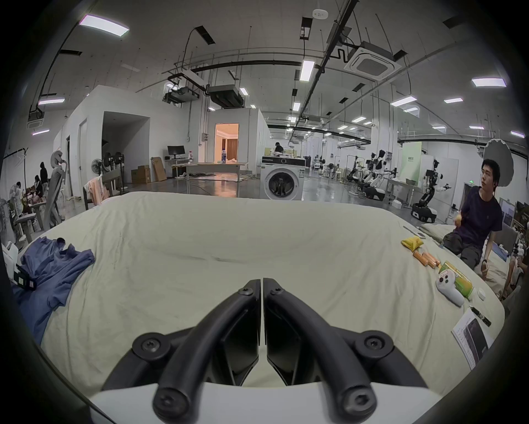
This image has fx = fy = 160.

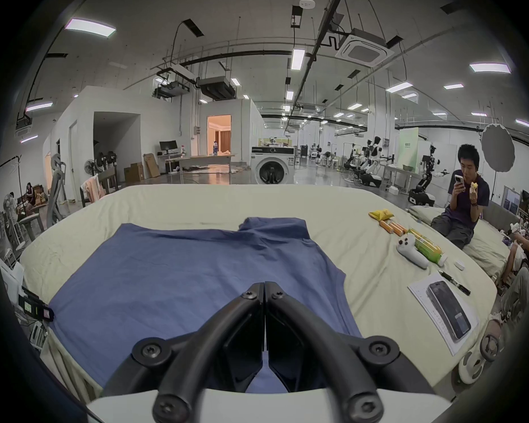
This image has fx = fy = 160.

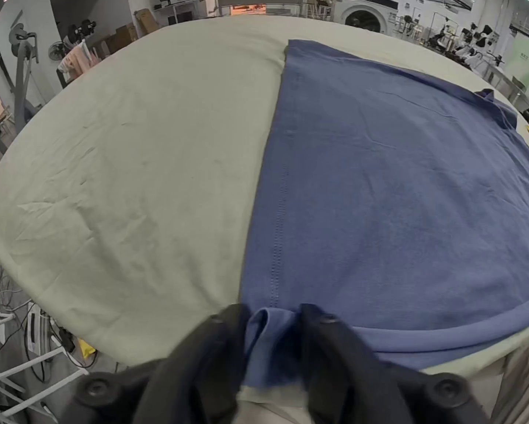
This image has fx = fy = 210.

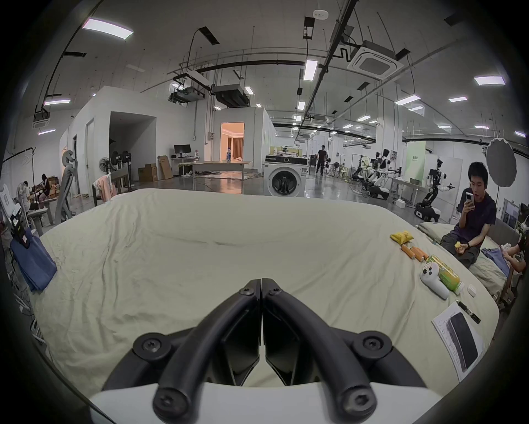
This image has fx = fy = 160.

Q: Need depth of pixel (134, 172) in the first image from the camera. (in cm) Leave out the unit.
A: 420
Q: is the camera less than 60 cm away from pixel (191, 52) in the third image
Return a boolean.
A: True
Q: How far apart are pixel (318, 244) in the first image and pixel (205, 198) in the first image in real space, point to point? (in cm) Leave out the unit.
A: 68
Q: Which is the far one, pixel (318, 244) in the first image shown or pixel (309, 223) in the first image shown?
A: pixel (309, 223) in the first image shown
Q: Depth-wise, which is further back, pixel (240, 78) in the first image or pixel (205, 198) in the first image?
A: pixel (240, 78) in the first image
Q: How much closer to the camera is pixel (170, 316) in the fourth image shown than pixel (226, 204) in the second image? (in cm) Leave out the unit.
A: 47
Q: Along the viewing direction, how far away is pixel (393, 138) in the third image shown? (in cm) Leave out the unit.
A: 21
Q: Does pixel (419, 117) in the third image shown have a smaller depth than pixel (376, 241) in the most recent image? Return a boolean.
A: True
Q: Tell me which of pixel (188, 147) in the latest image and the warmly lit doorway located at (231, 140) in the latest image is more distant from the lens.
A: warmly lit doorway located at (231, 140) in the latest image
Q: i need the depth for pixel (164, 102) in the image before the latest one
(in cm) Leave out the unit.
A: 22
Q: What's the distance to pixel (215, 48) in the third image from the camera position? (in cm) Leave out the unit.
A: 33
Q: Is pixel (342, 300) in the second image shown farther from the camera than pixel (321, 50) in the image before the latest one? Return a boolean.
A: False
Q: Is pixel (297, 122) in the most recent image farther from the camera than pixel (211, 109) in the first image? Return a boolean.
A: True
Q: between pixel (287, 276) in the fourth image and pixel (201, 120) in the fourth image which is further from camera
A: pixel (201, 120) in the fourth image
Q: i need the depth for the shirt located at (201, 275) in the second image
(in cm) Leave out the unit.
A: 30
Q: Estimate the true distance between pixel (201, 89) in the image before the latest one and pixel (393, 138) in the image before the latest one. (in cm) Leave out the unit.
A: 25
